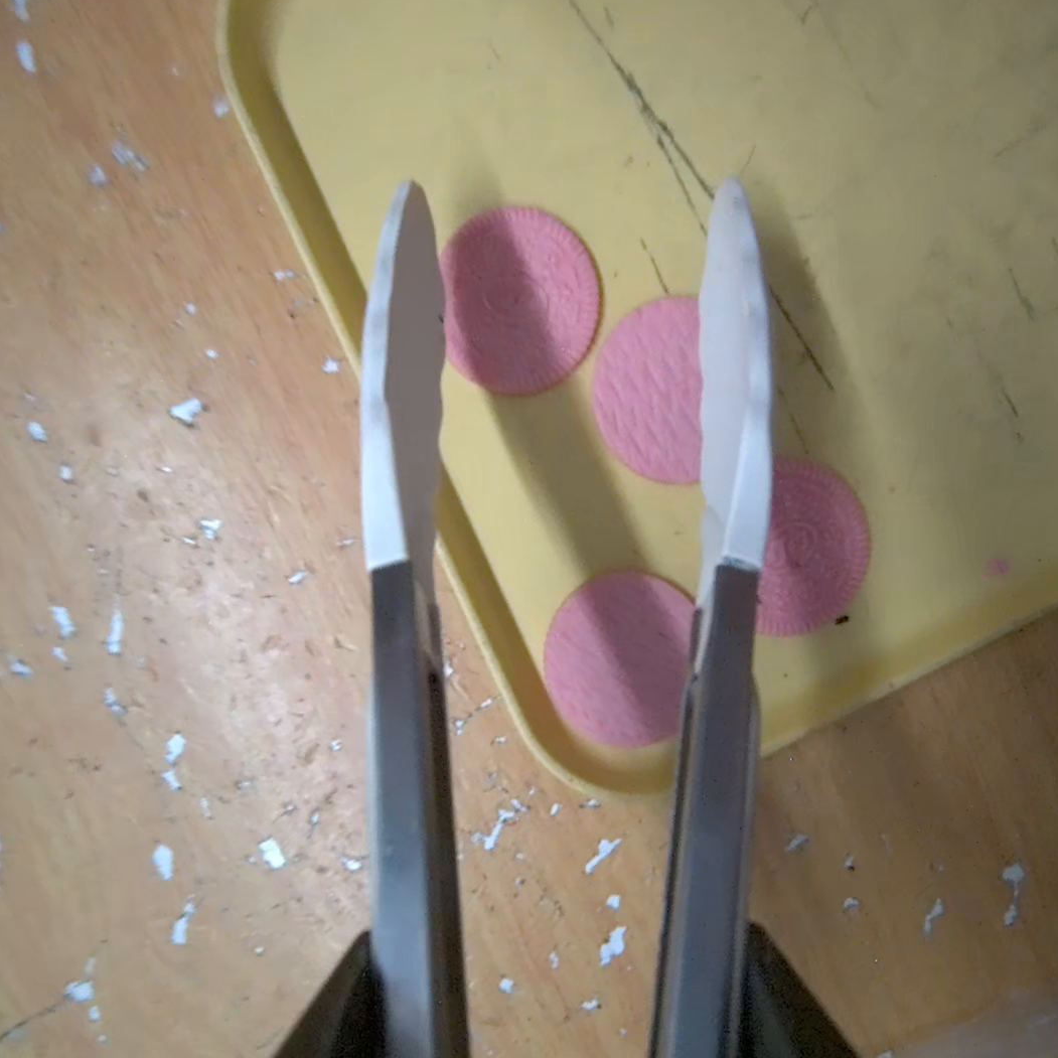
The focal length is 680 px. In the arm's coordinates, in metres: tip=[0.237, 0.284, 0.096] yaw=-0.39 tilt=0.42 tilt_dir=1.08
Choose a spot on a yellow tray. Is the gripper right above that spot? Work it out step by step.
Yellow tray: at (1028, 186)
Spot straight below the gripper: (531, 764)
Gap right in the image ~ 0.126 m
Gap up in the image ~ 0.140 m
Image right, in the arm's axes = (cos(yaw), sin(yaw)) = (cos(-0.39), sin(-0.39)) = (0.925, -0.380)
Image up, in the arm's axes = (-sin(yaw), cos(yaw)) = (0.380, 0.925)
Move = gap right * image right + gap up * image up = 0.126 * (0.925, -0.380) + 0.140 * (0.380, 0.925) = (0.170, 0.082) m
Goal = tip + move = (0.237, 0.284) + (0.170, 0.082) = (0.407, 0.366) m
Distance to move = sqrt(0.170**2 + 0.082**2) = 0.189 m
Lined up (within 0.02 m)? 0.189 >= 0.02, so no
